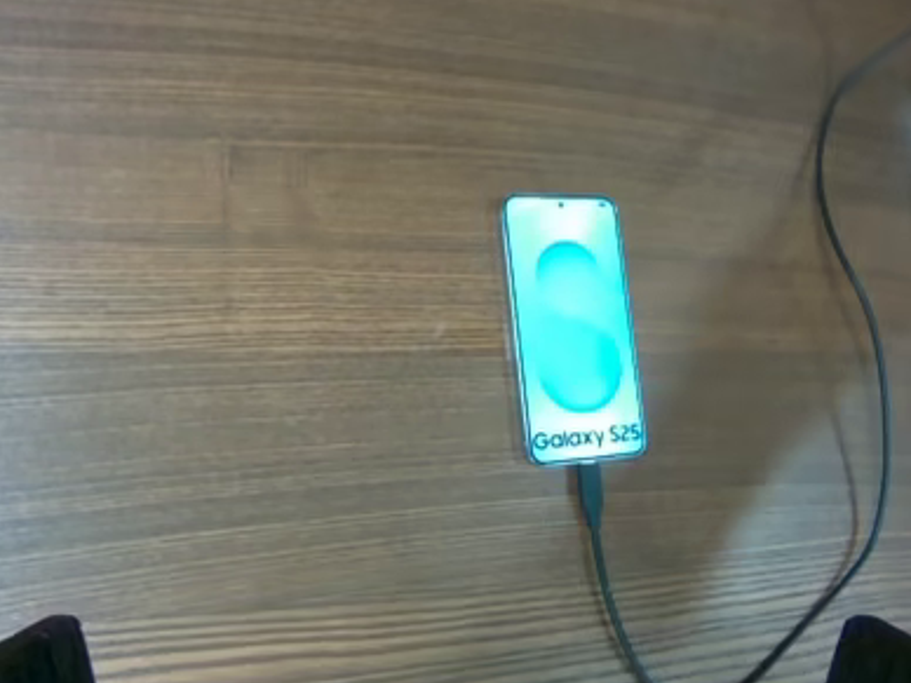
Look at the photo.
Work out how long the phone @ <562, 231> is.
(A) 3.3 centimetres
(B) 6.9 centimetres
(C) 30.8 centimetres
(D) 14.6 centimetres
(D) 14.6 centimetres
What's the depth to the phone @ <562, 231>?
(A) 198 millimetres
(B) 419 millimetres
(B) 419 millimetres
